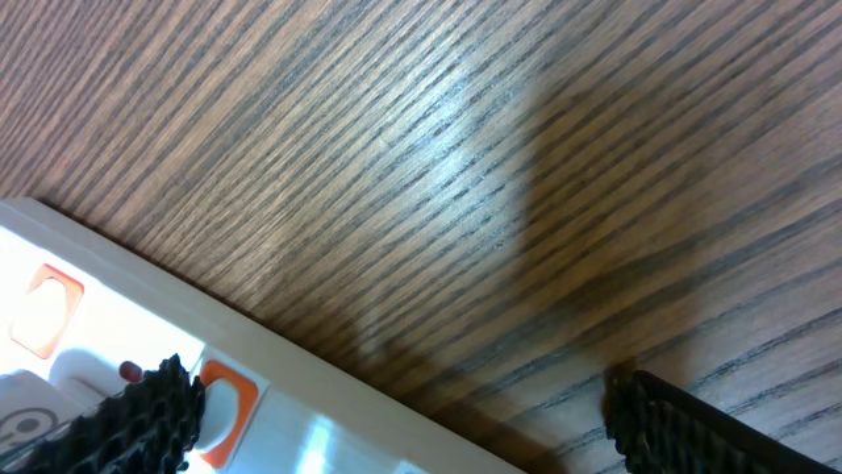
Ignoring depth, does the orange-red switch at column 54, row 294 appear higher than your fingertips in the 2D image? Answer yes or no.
Yes.
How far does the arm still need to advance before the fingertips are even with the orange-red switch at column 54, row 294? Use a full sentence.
For the fingertips to be even with the orange-red switch at column 54, row 294, the arm must advance 21 millimeters.
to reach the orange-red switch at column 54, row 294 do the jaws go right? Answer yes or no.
No.
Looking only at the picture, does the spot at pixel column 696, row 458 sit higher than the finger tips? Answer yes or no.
No.
